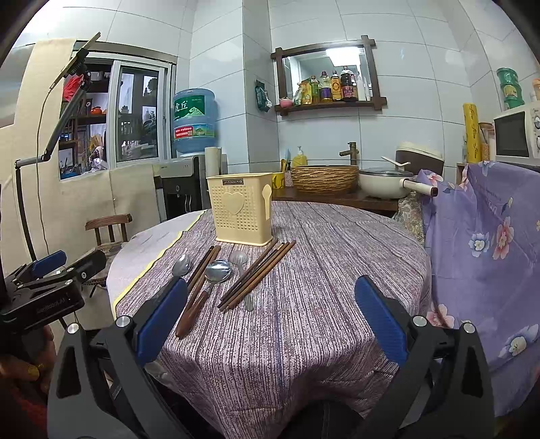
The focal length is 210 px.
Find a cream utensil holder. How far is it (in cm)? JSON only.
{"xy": [241, 208], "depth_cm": 44.2}
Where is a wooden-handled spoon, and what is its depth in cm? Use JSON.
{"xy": [218, 271], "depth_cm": 31.6}
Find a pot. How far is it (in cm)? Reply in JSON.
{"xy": [384, 182], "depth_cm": 78.6}
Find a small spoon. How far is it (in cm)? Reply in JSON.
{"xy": [241, 274], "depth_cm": 33.3}
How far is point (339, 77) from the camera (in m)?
1.053
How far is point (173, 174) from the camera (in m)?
1.057
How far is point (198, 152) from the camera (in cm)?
109.6
